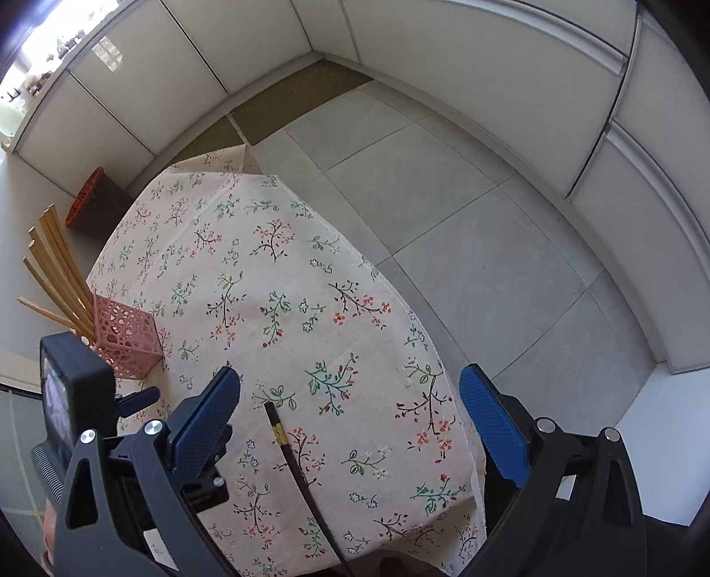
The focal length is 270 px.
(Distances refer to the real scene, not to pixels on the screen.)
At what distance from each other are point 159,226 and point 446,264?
0.517 m

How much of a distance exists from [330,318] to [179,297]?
0.205 m

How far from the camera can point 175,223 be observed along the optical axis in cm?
35.3

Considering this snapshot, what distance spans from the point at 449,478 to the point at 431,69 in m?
0.725

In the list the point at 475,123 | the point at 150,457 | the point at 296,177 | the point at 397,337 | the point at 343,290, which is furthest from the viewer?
the point at 296,177

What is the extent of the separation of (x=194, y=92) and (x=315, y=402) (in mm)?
1175

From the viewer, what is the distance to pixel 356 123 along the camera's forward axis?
2.237 ft

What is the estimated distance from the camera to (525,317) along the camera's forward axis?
0.427 m

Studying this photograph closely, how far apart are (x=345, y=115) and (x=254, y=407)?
0.811 metres

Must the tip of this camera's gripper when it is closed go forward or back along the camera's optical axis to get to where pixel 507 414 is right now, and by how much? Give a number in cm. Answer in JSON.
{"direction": "back", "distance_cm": 5.9}

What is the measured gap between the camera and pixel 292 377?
0.752 feet

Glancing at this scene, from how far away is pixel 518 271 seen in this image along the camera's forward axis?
0.454 m

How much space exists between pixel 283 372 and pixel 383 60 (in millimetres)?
818

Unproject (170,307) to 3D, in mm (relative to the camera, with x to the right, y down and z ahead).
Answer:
(-230, 18, 295)

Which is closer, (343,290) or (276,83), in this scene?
(343,290)

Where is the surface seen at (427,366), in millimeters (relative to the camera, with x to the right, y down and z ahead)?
(63, 60, 213)

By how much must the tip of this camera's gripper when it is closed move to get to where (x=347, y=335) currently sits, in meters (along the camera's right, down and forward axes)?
(-0.003, -0.001, 0.098)

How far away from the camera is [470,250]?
1.613 feet

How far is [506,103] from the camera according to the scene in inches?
13.96

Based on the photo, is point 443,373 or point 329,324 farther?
point 329,324

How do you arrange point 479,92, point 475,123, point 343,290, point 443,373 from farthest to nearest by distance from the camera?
point 475,123
point 479,92
point 343,290
point 443,373

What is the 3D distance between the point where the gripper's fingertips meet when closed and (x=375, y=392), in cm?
8.9

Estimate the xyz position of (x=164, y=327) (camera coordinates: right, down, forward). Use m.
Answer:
(-0.238, 0.043, 0.290)

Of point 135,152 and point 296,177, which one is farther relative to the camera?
point 135,152

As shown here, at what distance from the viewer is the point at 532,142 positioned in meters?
0.367

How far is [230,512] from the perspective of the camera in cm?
19.7

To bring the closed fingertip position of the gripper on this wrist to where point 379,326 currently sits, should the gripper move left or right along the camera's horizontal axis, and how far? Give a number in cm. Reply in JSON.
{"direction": "right", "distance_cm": 2.4}
